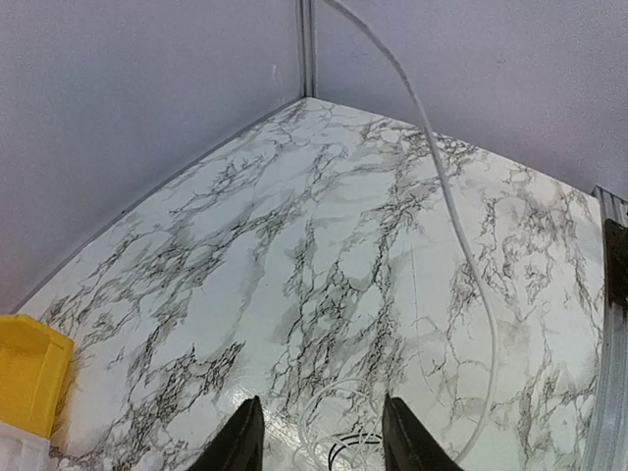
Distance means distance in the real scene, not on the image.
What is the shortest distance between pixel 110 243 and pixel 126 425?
11.13 inches

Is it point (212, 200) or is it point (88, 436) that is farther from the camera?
point (212, 200)

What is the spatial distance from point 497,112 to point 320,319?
552 mm

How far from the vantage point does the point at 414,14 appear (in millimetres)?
543

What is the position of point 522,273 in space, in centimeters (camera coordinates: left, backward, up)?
(-26.8, -38.2, -4.1)

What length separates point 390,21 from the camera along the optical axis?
1.907 feet

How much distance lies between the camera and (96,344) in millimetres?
325

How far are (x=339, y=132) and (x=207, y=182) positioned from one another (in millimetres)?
273

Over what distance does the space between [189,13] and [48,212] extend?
1.297 feet

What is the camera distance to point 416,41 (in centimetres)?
58.2

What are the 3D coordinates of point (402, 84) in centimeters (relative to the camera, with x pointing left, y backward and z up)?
(-18.4, -66.6, 35.0)

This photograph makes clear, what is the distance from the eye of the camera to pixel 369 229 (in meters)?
0.445

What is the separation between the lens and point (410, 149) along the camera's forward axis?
586mm

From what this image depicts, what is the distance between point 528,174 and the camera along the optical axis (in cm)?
53.8

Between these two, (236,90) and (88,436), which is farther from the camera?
(236,90)

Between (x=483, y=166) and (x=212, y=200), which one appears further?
(x=483, y=166)

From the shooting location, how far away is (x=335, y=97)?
789mm
